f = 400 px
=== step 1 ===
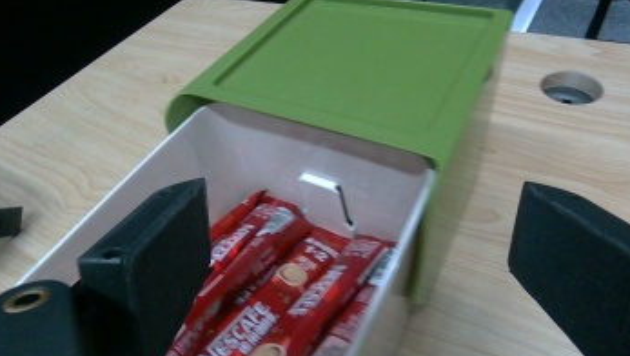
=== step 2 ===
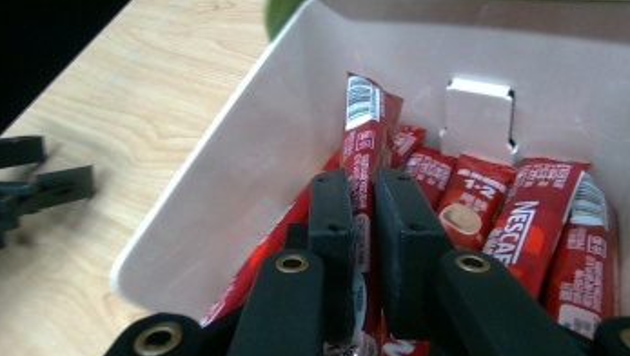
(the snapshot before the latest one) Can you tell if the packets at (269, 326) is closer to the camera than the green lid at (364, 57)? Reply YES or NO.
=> YES
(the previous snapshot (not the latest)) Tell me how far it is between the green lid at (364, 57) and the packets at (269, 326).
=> 14.3 cm
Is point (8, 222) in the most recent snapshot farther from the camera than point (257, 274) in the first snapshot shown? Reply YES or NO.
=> YES
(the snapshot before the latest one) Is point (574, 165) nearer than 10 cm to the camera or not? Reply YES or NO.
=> NO
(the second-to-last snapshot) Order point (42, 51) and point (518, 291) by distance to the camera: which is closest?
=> point (518, 291)
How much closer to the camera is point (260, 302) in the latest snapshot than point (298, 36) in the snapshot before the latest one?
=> 17.3 cm
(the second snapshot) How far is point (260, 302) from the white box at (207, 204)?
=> 8.1 cm
